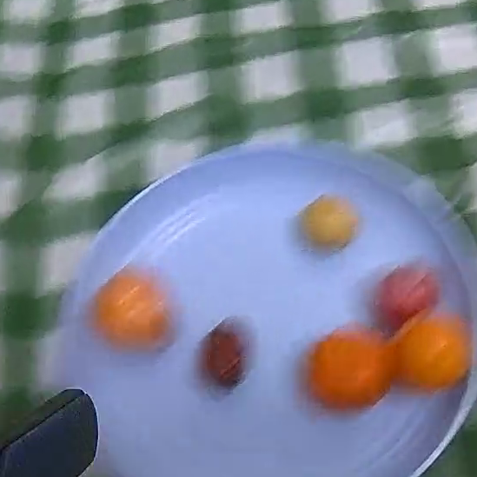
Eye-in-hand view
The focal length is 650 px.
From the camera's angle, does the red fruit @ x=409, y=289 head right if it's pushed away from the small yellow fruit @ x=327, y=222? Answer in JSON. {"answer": "yes"}
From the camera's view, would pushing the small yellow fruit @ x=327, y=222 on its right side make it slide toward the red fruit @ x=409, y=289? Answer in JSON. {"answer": "no"}
